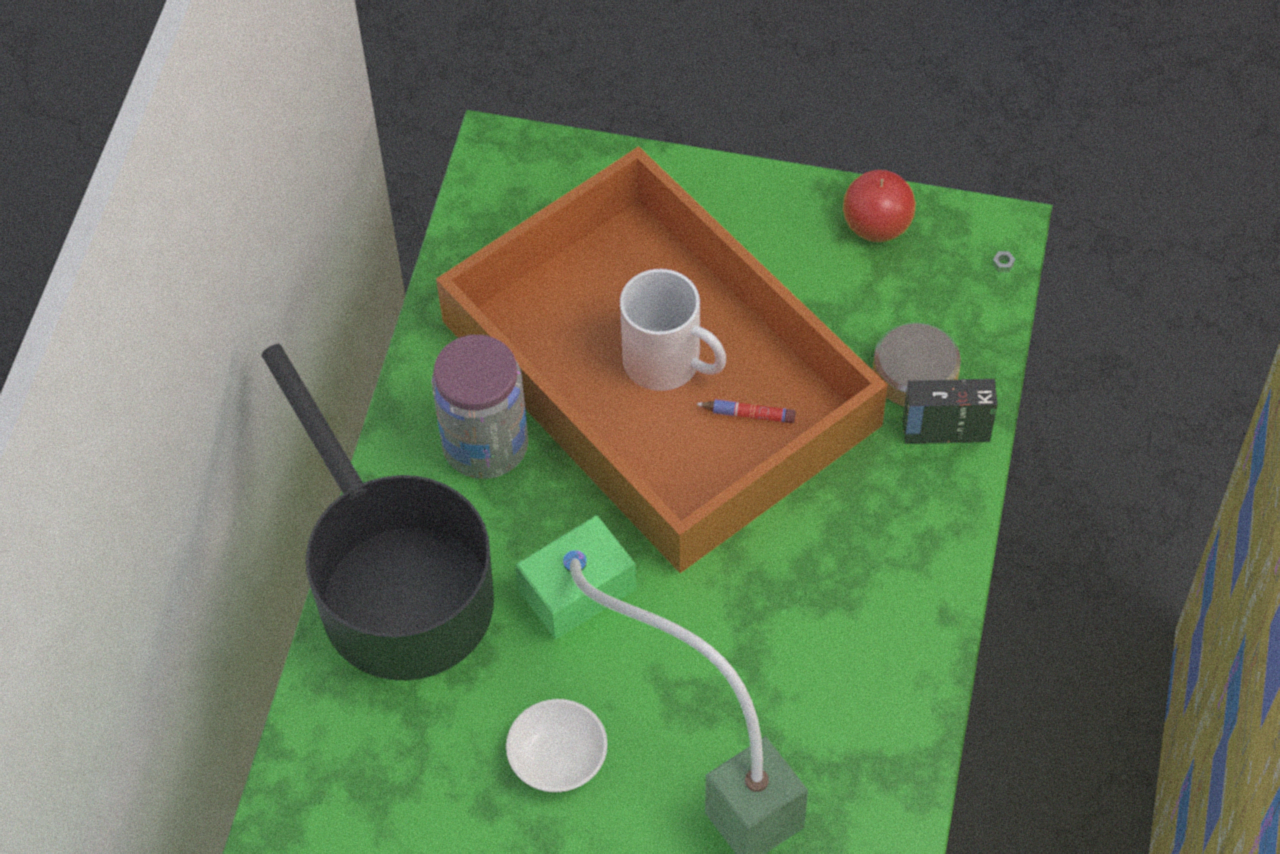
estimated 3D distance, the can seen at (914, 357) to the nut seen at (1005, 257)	0.18 m
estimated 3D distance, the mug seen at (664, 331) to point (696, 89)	1.37 m
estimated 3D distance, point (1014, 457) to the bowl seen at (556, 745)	1.35 m
